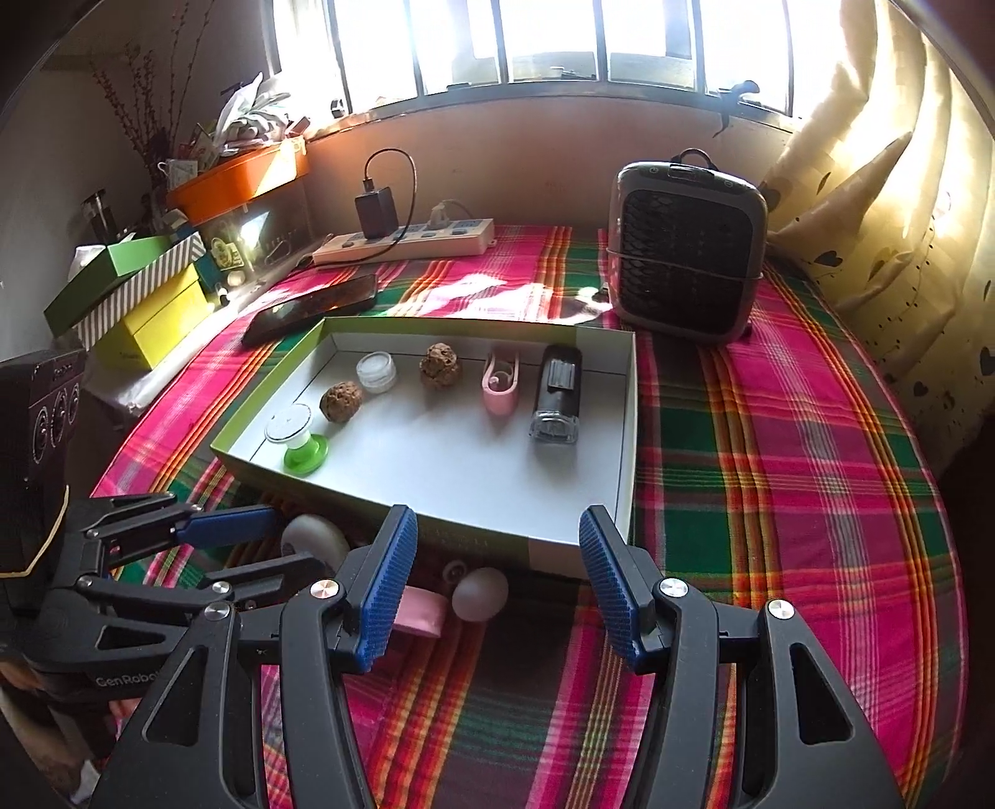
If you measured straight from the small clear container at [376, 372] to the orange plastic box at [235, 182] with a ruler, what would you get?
About 18.3 in
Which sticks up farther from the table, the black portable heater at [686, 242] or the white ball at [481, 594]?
The black portable heater
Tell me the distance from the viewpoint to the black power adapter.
About 17.3 in
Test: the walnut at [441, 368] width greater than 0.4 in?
Yes
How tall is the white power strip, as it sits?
About 1.1 in
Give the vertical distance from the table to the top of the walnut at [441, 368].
About 1.2 in
